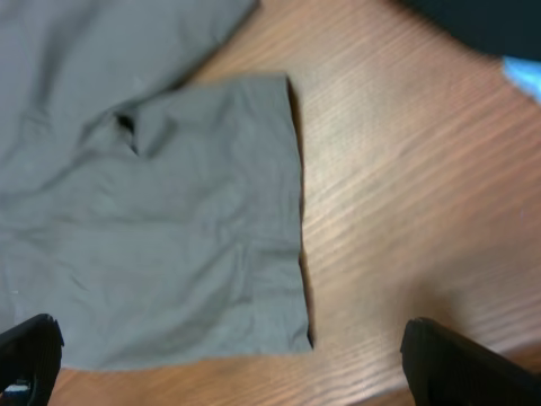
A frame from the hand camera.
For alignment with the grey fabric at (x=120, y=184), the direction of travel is left.
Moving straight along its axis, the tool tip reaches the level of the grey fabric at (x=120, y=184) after 32.4 cm.
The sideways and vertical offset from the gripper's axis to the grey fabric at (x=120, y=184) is 13.2 cm left and 8.8 cm down.
